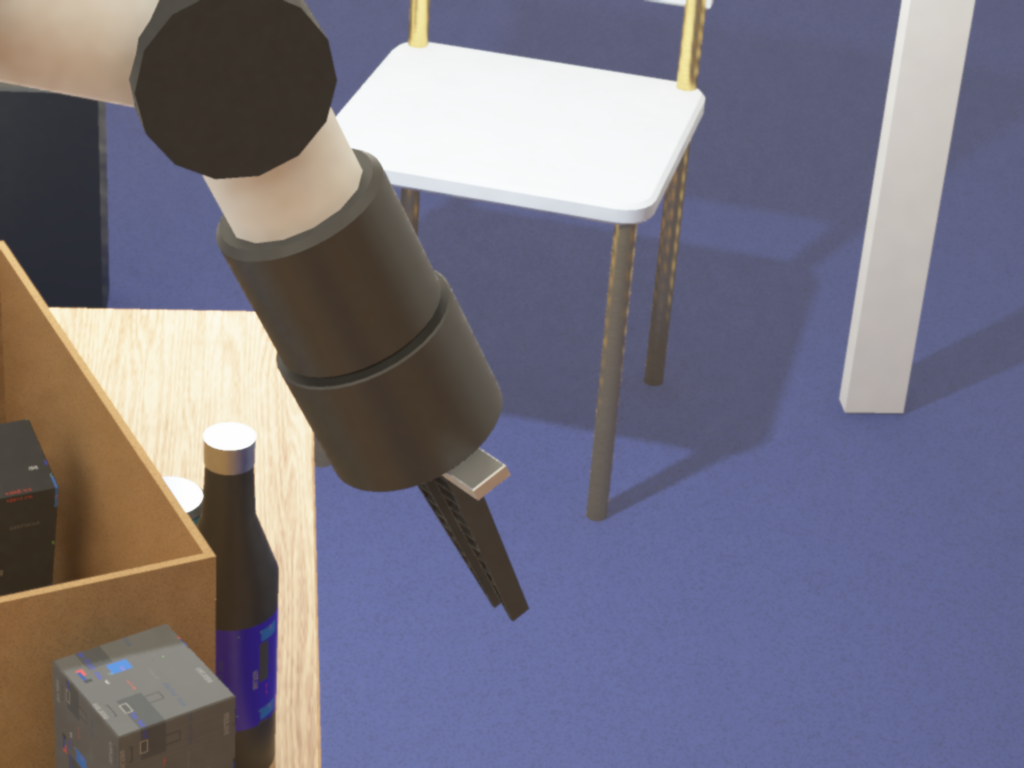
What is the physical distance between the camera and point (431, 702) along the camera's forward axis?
106.74 inches

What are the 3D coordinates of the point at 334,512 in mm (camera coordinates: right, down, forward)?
(-231, 167, 3046)

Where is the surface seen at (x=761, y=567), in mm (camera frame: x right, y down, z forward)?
(320, 235, 3001)

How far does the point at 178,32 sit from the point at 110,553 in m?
0.679

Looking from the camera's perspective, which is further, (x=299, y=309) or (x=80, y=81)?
(x=299, y=309)

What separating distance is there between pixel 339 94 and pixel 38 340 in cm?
279.2

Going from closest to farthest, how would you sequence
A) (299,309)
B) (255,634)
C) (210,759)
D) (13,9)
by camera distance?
(13,9) → (299,309) → (210,759) → (255,634)

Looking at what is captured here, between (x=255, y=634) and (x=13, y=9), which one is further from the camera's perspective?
(x=255, y=634)

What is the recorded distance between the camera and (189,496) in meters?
1.466

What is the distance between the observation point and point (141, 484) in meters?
1.342

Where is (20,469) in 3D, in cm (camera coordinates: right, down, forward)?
(-29.8, 5.2, 142.1)

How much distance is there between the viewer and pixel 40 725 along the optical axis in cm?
125.4

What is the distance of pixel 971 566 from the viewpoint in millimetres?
3036

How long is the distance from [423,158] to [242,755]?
62.02 inches

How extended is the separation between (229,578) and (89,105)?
1970 mm

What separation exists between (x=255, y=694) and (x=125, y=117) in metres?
2.812

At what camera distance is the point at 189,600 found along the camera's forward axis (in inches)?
49.61

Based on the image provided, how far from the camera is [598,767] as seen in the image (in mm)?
2629

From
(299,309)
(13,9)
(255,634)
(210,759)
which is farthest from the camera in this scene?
(255,634)

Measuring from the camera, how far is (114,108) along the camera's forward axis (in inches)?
162.39

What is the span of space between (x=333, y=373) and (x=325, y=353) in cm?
1.0

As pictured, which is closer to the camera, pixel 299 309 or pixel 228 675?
pixel 299 309

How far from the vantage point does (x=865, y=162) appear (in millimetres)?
4140
